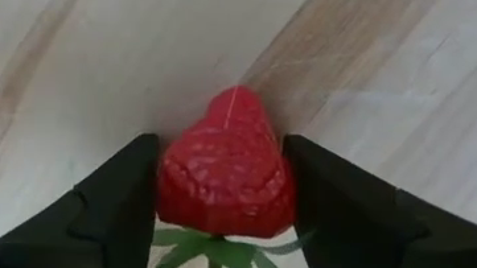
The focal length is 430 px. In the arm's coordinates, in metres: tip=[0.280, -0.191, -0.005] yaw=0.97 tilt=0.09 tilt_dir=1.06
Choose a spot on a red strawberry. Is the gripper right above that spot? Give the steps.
Red strawberry: at (225, 169)
Going straight down, the gripper lands at: (225, 157)
Gap right in the image ≈ -0.003 m
Gap up in the image ≈ 0.009 m (measured parallel to the ground, though from here the point appears below the landing spot)
Image right, in the arm's axes = (cos(yaw), sin(yaw)) = (cos(0.97), sin(0.97)) = (0.565, 0.825)
Image up, in the arm's axes = (-sin(yaw), cos(yaw)) = (-0.825, 0.565)
Move = gap right · image right + gap up · image up = -0.003 · (0.565, 0.825) + 0.009 · (-0.825, 0.565) = (-0.009, 0.003) m
New position = tip + move = (0.280, -0.191) + (-0.009, 0.003) = (0.271, -0.188) m
Length of the move = √((-0.009)² + 0.003²) = 0.009 m
Lined up (within 0.02 m)? 0.009 < 0.02, so yes
